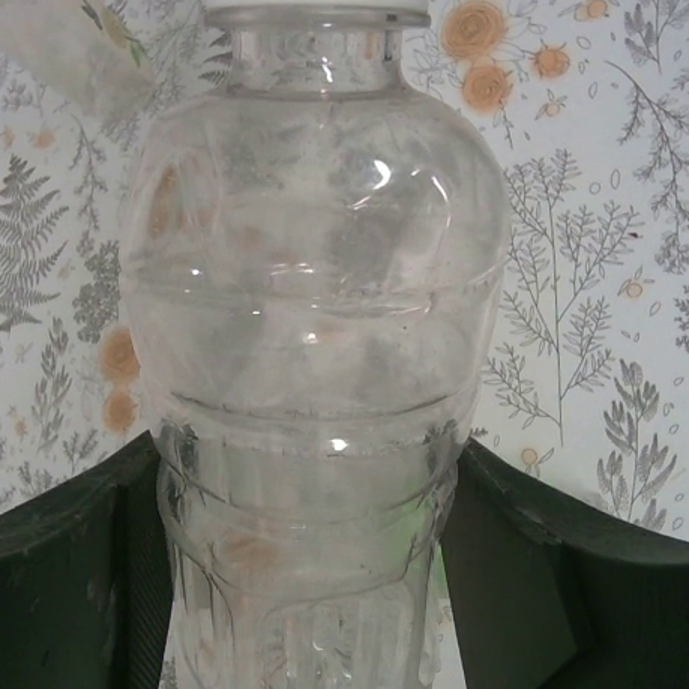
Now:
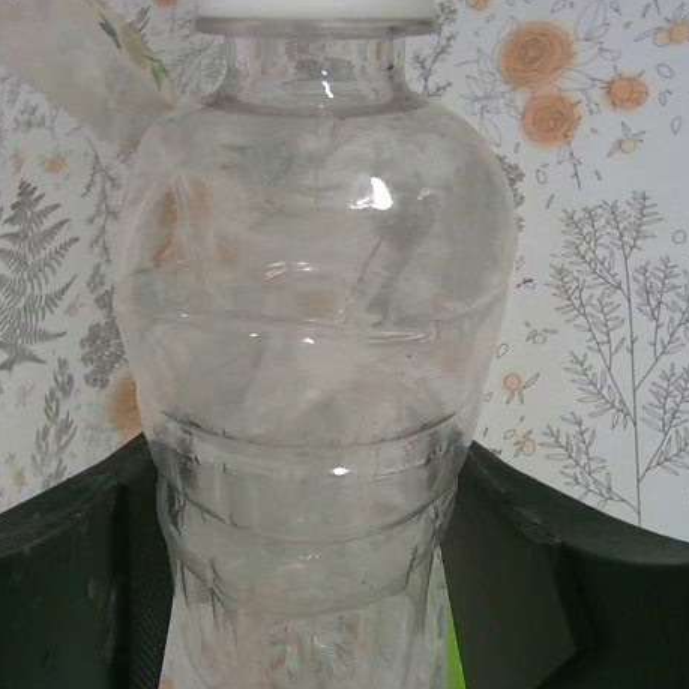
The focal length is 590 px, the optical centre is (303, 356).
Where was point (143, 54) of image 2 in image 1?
[122, 35]
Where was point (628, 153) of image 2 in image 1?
[552, 116]
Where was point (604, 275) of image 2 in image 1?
[532, 223]
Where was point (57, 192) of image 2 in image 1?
[47, 166]
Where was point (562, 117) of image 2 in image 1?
[496, 85]
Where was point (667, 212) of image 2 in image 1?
[584, 167]
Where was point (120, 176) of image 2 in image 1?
[105, 149]
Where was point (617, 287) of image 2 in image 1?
[543, 233]
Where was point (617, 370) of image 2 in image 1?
[543, 304]
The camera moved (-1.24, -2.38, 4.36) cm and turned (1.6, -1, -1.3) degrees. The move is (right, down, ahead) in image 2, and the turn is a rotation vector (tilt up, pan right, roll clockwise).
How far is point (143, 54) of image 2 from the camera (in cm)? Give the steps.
In image 1: (122, 35)
Lens distortion: small
With the camera's turn undone = (122, 35) rotated by (-1.6, 1, 1.3) degrees = (143, 54)
Parallax in x = 143 - 143 = 0 px, too small to triangulate
Depth ~ 39.0 cm
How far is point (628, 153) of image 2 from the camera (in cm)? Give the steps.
In image 1: (552, 116)
Lens distortion: small
With the camera's turn undone = (552, 116) rotated by (-1.6, 1, 1.3) degrees = (567, 139)
Parallax in x = 567 - 628 = -61 px
Pixels from centre = 567 - 303 = 264 px
Depth = (focal length * move right - pixels from centre * move ahead) / parallax = (590 * (-1.24) - 264 * 4.36) / (-61) = (-731.6 - 1151.04) / (-61) = -1882.64 / (-61) = 30.9 cm
